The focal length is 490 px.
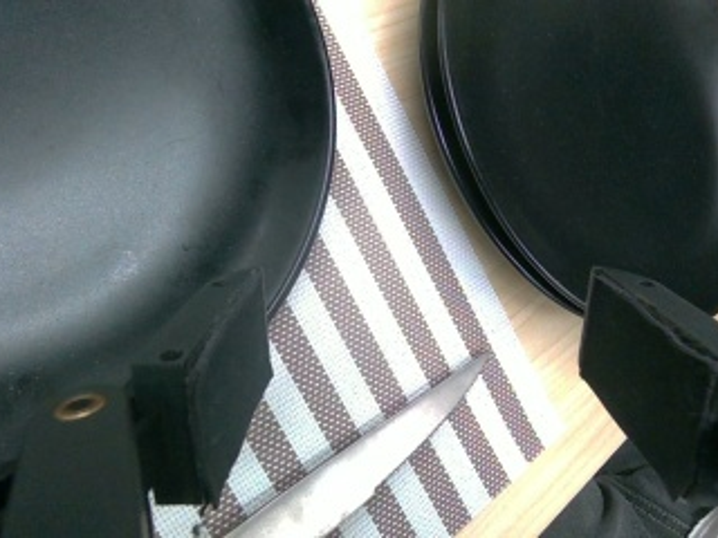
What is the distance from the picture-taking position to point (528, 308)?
21.7cm

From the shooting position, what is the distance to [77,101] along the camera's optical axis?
146mm

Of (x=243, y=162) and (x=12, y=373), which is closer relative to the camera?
(x=12, y=373)

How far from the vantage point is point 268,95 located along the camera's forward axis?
0.162 m

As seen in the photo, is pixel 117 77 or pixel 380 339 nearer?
pixel 117 77

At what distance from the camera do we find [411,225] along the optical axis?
19.7cm

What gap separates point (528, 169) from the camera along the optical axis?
0.677 feet

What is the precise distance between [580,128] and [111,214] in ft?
0.655

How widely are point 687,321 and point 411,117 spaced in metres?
0.150

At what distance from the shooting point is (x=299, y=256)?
147 mm

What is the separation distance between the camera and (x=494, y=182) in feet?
0.594

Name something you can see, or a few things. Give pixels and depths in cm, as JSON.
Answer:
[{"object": "striped placemat", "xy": [396, 279], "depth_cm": 19.1}]

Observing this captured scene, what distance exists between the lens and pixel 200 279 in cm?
14.8

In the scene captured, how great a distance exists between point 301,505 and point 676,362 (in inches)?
5.11

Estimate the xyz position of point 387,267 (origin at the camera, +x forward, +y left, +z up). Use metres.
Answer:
(0.190, -0.011, 0.000)

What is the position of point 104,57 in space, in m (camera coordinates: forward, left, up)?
(0.151, 0.078, 0.065)

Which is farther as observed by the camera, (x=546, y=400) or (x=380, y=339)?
(x=546, y=400)

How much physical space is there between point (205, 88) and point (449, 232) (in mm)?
108
